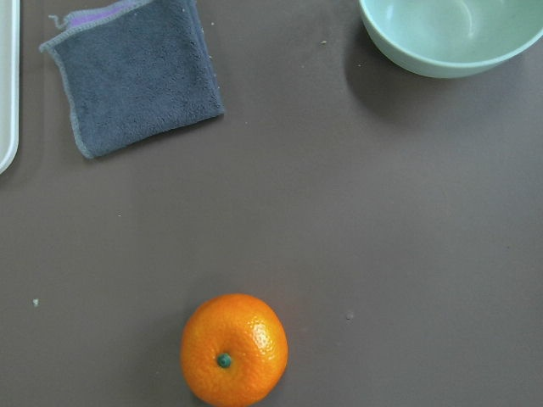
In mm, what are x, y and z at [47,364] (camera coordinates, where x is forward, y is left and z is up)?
(311, 179, -129)

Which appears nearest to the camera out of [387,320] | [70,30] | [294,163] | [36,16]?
[387,320]

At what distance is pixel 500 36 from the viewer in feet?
0.936

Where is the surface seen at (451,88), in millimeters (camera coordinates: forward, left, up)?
(307, -140, 89)

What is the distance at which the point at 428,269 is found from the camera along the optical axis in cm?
29.0

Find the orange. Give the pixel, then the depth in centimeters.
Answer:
[234,349], 24.3 centimeters

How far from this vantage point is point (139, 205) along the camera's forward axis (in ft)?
1.057

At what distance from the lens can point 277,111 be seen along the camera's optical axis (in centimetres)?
32.0

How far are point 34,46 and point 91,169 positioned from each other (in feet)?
0.434

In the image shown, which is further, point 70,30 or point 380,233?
point 70,30

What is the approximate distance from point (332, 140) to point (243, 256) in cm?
11.6

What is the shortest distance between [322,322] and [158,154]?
188 millimetres

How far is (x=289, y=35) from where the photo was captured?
329 mm

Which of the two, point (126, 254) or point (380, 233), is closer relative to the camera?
point (380, 233)

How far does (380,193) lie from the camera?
0.989 ft

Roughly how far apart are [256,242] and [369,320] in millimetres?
103

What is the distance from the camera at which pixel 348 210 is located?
0.302m

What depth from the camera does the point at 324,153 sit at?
1.020ft
